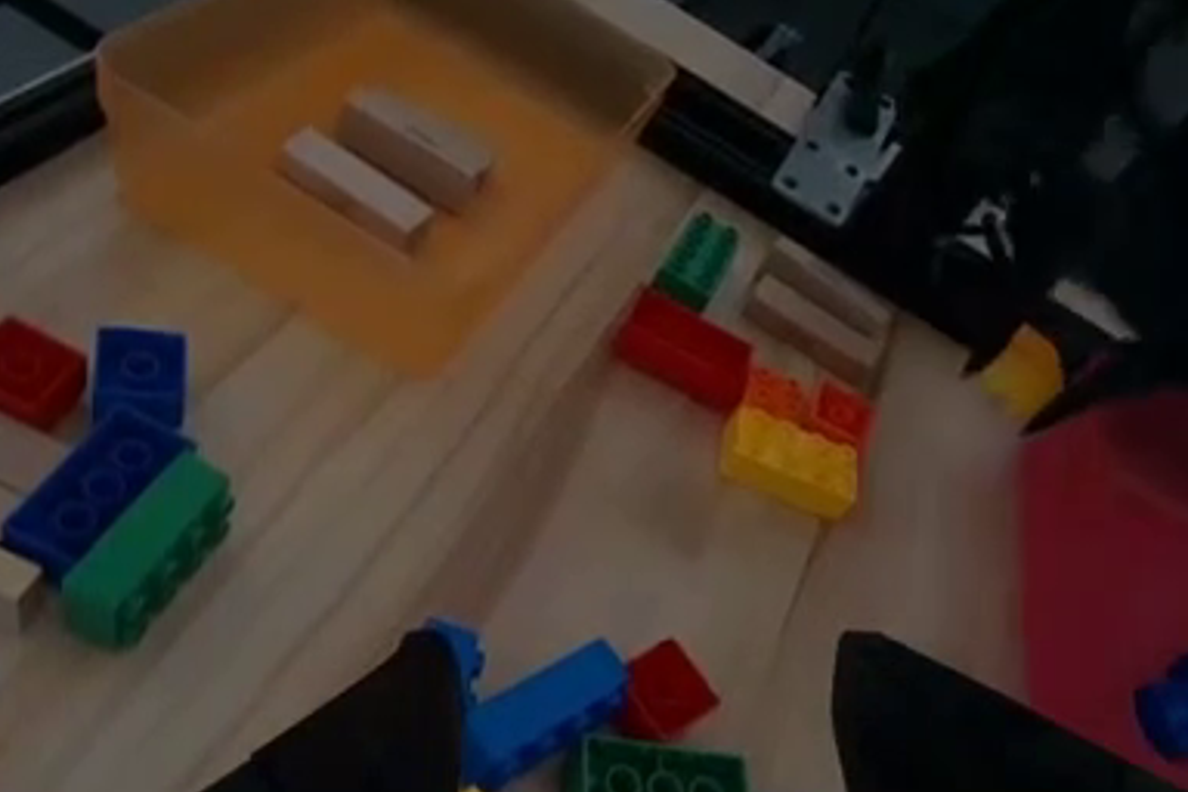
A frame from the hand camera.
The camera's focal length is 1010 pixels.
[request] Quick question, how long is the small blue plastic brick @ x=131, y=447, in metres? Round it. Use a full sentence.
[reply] Judging from the image, the small blue plastic brick @ x=131, y=447 is about 0.07 m long.
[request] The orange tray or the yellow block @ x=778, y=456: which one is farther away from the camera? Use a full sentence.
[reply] Between the yellow block @ x=778, y=456 and the orange tray, the one that lies farther from the camera is the orange tray.
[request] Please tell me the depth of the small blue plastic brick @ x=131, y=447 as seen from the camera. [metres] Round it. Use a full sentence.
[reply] The distance between the lens and the small blue plastic brick @ x=131, y=447 is 0.35 m.
